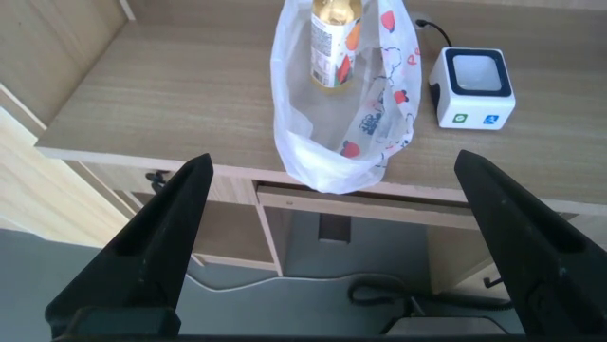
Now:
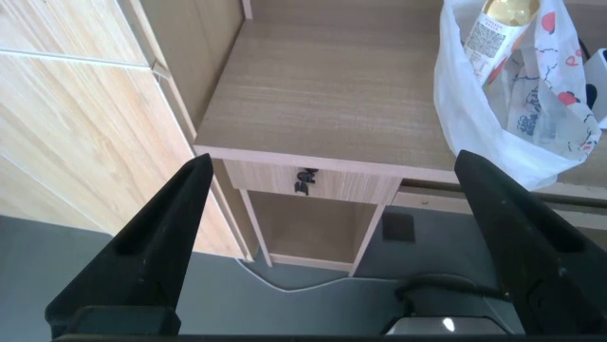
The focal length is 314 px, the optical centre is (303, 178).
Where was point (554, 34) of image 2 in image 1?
[394, 33]
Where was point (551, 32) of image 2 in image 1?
[391, 31]
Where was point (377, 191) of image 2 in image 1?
[237, 192]
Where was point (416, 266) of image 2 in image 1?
[348, 266]
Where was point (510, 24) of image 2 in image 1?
[331, 23]
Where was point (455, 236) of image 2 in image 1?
[391, 235]
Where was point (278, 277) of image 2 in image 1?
[208, 277]
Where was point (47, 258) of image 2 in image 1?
out of view
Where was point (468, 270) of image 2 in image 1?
[400, 269]
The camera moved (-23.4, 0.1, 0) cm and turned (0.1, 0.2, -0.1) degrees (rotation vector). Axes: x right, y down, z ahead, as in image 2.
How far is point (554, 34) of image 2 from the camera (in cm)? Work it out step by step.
In image 1: (394, 33)
Lens distortion: small
Corrected for the turn = (394, 33) rotated by (-0.1, -0.2, 0.1) degrees = (393, 34)
Disparity in x = 393 - 554 = -161 px
Pixels from centre = 393 - 303 = 90 px
Depth = (focal length * move right - pixels from centre * move ahead) / disparity = (314 * (-23.4) - 90 * 0) / (-161) = (-7347.6 - 0) / (-161) = -7347.6 / (-161) = 45.6 cm
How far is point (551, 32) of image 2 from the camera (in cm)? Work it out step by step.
In image 1: (391, 31)
Lens distortion: small
Corrected for the turn = (391, 31) rotated by (-0.1, -0.2, 0.1) degrees = (390, 32)
Disparity in x = 390 - 551 = -161 px
Pixels from centre = 390 - 303 = 87 px
Depth = (focal length * move right - pixels from centre * move ahead) / disparity = (314 * (-23.4) - 87 * 0) / (-161) = (-7347.6 - 0) / (-161) = -7347.6 / (-161) = 45.6 cm
